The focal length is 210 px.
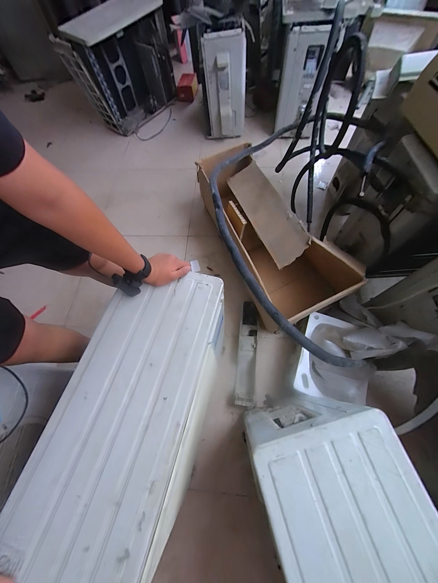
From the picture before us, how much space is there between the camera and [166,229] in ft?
4.185

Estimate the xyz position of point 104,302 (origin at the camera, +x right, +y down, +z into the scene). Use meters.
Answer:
(-0.623, 0.060, 1.128)

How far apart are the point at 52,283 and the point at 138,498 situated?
1.120 m

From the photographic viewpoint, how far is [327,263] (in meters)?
0.832

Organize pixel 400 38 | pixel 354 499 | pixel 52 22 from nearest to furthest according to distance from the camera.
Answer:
pixel 354 499 < pixel 400 38 < pixel 52 22

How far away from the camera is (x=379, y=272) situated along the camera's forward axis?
1.012 metres

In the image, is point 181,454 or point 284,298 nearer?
point 181,454

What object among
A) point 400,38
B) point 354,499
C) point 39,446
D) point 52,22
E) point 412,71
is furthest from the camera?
point 52,22

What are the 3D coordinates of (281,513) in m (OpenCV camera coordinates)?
(0.106, 0.377, 0.352)

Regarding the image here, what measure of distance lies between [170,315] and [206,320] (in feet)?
0.296

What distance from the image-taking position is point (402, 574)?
1.050 feet

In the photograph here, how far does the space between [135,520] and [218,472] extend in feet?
1.837

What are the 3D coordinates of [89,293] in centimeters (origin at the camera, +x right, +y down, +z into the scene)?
(-69.9, 1.3, 112.3)

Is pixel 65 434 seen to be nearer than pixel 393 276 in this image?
Yes

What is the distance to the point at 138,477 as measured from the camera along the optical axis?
0.378 m

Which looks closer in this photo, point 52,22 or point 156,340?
point 156,340

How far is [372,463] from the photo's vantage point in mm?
371

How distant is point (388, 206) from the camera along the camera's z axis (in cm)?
75.1

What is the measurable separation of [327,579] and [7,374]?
87.7cm

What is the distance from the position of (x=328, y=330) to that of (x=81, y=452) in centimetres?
80.3

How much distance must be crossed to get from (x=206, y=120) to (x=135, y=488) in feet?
7.149

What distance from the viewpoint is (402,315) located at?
758mm

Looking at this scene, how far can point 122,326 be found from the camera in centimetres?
50.5
